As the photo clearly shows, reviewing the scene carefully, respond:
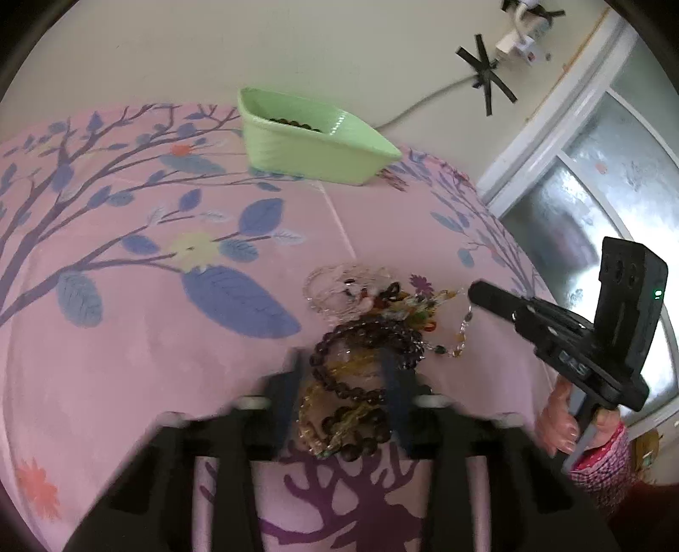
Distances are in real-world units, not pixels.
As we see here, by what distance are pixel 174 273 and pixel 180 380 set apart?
0.061m

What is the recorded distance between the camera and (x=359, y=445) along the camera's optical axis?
0.361ft

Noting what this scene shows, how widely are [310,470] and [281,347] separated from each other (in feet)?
0.212

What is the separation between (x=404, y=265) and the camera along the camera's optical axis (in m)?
0.220

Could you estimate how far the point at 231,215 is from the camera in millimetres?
168

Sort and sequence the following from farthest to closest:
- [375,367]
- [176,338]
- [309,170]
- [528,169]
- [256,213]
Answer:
[528,169], [309,170], [256,213], [375,367], [176,338]

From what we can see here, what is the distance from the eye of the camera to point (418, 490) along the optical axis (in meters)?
0.110

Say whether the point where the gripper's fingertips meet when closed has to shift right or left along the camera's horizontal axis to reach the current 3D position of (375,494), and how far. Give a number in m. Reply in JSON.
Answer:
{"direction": "right", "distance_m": 0.018}

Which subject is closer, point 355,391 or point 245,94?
point 355,391

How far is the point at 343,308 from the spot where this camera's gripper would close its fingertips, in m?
0.039

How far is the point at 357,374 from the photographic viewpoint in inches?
5.38

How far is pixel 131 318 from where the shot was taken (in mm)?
99

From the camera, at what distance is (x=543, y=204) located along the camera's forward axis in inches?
19.05

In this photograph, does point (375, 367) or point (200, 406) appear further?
point (375, 367)

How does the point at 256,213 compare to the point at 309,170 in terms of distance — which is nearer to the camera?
the point at 256,213

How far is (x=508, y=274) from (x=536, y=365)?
0.149m

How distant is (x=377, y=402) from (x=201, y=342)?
0.092m

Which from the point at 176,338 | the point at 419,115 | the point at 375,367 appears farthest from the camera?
the point at 419,115

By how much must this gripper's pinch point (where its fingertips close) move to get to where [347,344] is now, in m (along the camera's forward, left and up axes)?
(0.010, -0.004, 0.005)

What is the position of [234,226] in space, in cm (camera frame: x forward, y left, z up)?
(16.3, 7.2, 4.3)

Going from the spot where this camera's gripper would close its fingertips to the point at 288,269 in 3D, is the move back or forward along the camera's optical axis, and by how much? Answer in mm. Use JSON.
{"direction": "forward", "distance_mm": 31}

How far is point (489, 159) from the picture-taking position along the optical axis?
53.5 centimetres

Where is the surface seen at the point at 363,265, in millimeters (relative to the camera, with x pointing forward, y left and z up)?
(196, -18, 18)

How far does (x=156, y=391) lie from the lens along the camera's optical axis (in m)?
0.089

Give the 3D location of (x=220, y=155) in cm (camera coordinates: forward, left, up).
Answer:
(20.8, 11.5, 12.8)

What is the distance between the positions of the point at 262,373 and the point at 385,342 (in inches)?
2.77
